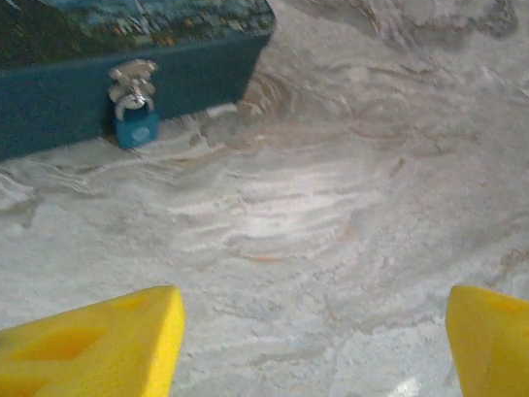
> You're looking through the wrist camera. How would you move to aim straight at the dark blue tin box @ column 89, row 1?
Left 4.3 in / up 2.5 in.
> In the gripper frame, what is the left/right and up/down move toward the padlock @ column 137, row 119?
Left 4.0 in / up 0.0 in.
> How far away along the pointing direction is the padlock @ column 137, row 119 from the gripper fingertips?
5.4 in.
